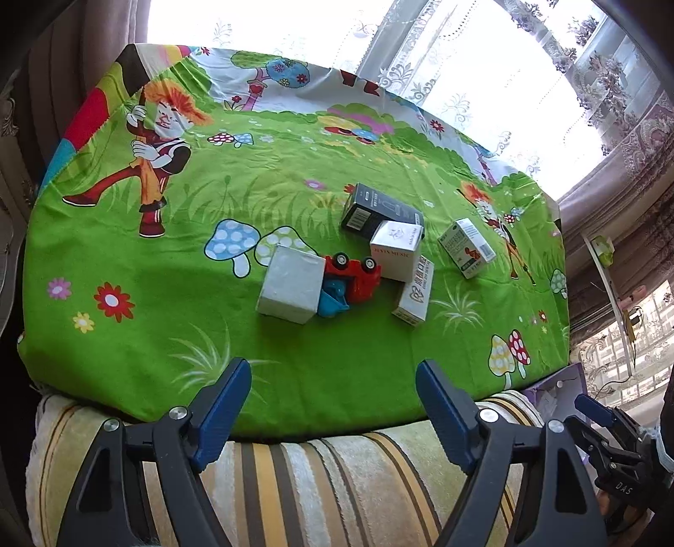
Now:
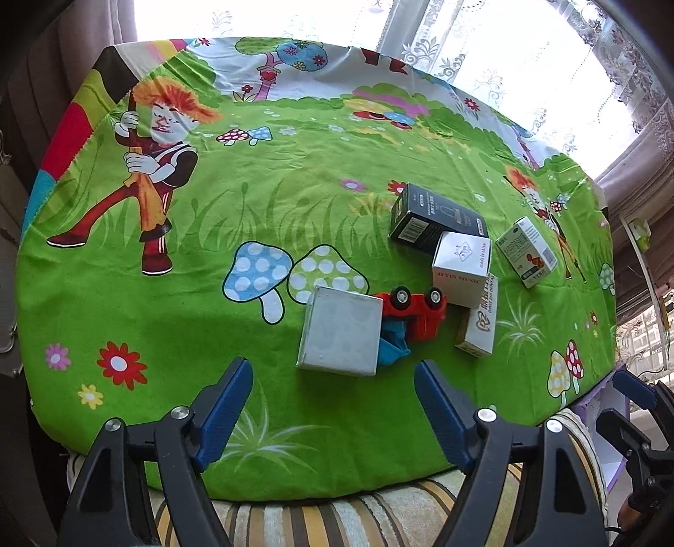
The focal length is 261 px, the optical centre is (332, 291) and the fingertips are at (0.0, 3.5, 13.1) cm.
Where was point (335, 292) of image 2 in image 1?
[288, 250]
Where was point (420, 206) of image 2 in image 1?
[365, 200]
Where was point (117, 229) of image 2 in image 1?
[122, 199]
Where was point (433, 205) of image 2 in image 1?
[376, 200]
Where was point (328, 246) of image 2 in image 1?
[289, 227]
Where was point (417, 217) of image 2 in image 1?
[361, 208]
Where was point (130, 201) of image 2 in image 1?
[134, 179]
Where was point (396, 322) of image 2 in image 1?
[337, 281]
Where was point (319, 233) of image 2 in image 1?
[283, 217]
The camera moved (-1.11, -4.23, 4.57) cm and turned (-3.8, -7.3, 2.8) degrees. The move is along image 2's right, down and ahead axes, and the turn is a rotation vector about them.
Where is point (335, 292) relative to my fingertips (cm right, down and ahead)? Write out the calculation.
Match in image 1: (288, 250)
Lens distortion: small
Corrected for the turn = (288, 250) rotated by (3.8, 7.3, -2.8) degrees = (319, 234)
Parallax in y = 234 − 292 = -58 px
Pixels from centre = 234 − 291 = -57 px
Depth = (focal length × move down − pixels from centre × move ahead) ÷ parallax = (261 × (-4.23) − (-57) × 4.57) ÷ (-58) = (-1104.03 − (-260.49)) ÷ (-58) = -843.54 ÷ (-58) = 14.5 cm
Right of the camera = (x − centre x) × depth ÷ focal length = (335 − 332) × 14.5 ÷ 261 = 0.2 cm
Down from the camera = (y − centre y) × depth ÷ focal length = (292 − 291) × 14.5 ÷ 261 = 0.1 cm
Offset = (right, down, depth) − fingertips = (0.2, 0.1, 14.5) − (0.0, 3.5, 13.1) = (0.2, -3.4, 1.4) cm
If I closed now, would that point be between the fingertips? no
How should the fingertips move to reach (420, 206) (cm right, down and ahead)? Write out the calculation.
Match in image 1: (365, 200)
Lens distortion: small
Corrected for the turn = (365, 200) rotated by (3.8, 7.3, -2.8) degrees = (396, 175)
Parallax in y = 175 − 206 = -31 px
Pixels from centre = 175 − 291 = -116 px
Depth = (focal length × move down − pixels from centre × move ahead) ÷ parallax = (261 × (-4.23) − (-116) × 4.57) ÷ (-31) = (-1104.03 − (-530.12)) ÷ (-31) = -573.91 ÷ (-31) = 18.5 cm
Right of the camera ≈ 6.8 cm
Down from the camera ≈ -6.5 cm
Offset = (right, down, depth) − fingertips = (6.8, -6.5, 18.5) − (0.0, 3.5, 13.1) = (6.8, -10.0, 5.4) cm
If I closed now, would that point be between the fingertips? no
